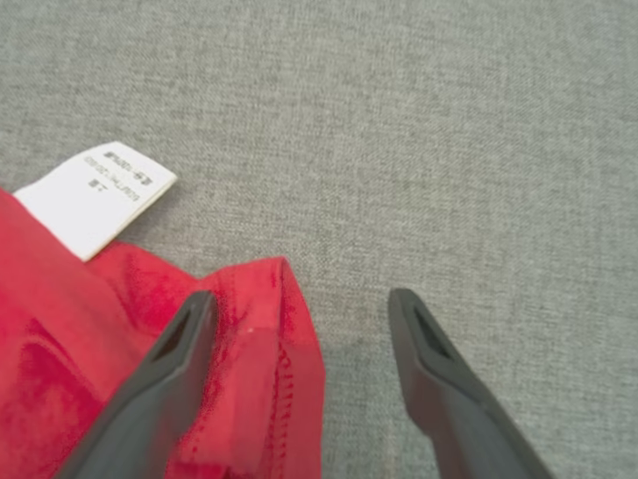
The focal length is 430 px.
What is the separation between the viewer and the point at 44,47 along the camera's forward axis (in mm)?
126

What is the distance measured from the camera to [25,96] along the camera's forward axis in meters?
0.120

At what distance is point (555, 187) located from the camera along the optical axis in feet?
0.443

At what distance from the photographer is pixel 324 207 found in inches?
4.86

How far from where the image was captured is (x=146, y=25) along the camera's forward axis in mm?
132

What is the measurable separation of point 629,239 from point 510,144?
4.5 cm

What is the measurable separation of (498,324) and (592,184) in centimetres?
5.4

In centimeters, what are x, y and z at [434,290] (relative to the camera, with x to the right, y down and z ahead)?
(3.2, 1.4, 12.2)

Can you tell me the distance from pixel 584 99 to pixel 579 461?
109mm

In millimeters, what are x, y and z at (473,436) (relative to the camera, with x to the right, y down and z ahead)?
(25, 32, 69)

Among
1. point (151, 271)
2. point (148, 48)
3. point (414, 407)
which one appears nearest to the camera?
point (414, 407)

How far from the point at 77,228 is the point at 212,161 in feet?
0.132

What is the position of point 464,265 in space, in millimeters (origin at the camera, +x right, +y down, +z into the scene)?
(40, 7, 125)

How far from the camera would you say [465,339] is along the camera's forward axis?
0.394 ft

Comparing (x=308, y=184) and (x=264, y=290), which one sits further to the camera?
(x=308, y=184)

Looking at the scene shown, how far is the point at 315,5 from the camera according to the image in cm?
14.2

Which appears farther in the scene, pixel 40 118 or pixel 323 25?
pixel 323 25

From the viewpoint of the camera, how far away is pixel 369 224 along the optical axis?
124 mm

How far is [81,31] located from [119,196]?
0.199ft

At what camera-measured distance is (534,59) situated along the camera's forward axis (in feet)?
0.482

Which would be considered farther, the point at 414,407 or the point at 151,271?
the point at 151,271

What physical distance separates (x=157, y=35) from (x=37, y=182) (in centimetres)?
5.8

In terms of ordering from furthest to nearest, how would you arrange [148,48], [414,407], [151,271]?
[148,48] → [151,271] → [414,407]
